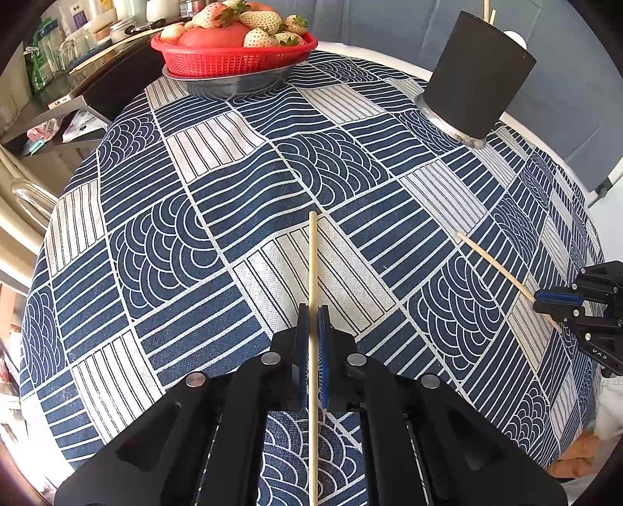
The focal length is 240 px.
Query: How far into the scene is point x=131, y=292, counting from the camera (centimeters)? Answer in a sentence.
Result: In camera coordinates, point x=131, y=292 has a depth of 11.9 cm.
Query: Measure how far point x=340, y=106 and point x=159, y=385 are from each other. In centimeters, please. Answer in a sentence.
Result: The real-world distance between point x=340, y=106 and point x=159, y=385 is approximately 28.4 cm.
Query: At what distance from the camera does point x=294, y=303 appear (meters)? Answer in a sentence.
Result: The depth of point x=294, y=303 is 0.131 m.
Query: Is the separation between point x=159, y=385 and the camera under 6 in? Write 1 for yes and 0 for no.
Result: 1
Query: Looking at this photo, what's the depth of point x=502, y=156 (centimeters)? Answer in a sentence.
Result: The estimated depth of point x=502, y=156 from the camera is 24.6 cm.
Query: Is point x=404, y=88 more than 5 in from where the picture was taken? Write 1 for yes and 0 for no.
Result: 1
